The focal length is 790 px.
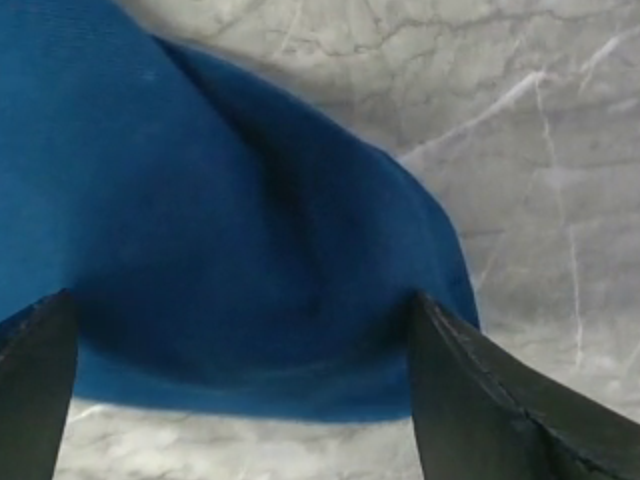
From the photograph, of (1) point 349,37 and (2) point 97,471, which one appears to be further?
(2) point 97,471

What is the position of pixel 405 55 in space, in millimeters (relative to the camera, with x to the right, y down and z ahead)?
(16, -34, 147)

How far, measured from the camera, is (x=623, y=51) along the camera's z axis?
0.488 feet

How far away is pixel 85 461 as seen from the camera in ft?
0.611

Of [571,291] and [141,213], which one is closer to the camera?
[141,213]

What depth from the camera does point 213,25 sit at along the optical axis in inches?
5.58

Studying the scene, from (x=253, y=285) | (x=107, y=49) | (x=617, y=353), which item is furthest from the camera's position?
(x=617, y=353)

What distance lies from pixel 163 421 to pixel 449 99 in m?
0.097

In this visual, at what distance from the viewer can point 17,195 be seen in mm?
147

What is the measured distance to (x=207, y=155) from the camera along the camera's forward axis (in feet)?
0.477

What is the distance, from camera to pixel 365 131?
0.501 feet

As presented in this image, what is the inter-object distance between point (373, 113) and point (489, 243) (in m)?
0.038

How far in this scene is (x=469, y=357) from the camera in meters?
0.112

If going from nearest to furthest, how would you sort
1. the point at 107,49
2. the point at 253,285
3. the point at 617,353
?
the point at 107,49, the point at 253,285, the point at 617,353

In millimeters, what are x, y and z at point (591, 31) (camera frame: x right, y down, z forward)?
(50, -39, 147)

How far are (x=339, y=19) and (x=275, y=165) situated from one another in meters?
0.029

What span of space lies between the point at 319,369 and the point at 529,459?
88 millimetres

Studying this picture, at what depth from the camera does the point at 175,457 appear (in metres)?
0.187

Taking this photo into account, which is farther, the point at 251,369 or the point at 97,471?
the point at 97,471

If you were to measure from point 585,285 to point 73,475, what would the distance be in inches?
4.99

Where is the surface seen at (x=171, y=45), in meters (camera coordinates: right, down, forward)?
(-0.027, -0.035, 0.139)

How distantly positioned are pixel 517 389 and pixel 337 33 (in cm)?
7.5

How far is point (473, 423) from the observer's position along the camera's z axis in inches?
4.03
